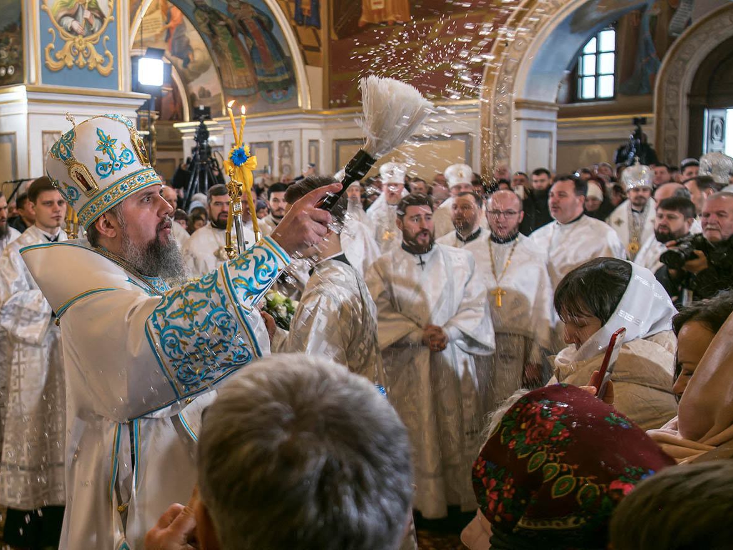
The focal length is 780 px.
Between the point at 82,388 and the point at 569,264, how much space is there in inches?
157

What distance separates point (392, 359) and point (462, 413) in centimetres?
48

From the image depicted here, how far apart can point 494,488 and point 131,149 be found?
142 centimetres

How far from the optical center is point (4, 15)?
8108 millimetres

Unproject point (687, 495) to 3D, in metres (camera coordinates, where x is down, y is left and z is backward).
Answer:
(0.21, -0.31, -0.76)

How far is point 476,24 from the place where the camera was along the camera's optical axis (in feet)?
21.3

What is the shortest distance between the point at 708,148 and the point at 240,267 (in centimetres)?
1643

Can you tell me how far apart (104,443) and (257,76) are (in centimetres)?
1224

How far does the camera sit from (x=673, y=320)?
68.2 inches

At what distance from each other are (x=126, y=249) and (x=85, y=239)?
0.14 m

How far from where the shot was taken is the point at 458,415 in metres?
4.23

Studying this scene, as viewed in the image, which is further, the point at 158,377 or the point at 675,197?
the point at 675,197

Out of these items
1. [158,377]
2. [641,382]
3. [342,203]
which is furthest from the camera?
[342,203]

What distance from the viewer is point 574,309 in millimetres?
2304

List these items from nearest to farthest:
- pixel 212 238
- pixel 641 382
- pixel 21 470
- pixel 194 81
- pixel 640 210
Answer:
1. pixel 641 382
2. pixel 21 470
3. pixel 212 238
4. pixel 640 210
5. pixel 194 81

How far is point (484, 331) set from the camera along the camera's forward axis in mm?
4233

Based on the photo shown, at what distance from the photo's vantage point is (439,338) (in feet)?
13.4

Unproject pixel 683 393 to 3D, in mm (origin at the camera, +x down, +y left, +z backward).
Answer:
(225, -605, -1488)

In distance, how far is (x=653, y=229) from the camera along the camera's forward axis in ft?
22.1

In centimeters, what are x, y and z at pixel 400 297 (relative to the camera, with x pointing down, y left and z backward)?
(12, -19, -420)

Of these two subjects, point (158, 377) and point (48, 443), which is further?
point (48, 443)

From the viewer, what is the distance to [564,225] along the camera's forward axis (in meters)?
5.74

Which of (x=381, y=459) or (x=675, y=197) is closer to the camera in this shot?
(x=381, y=459)
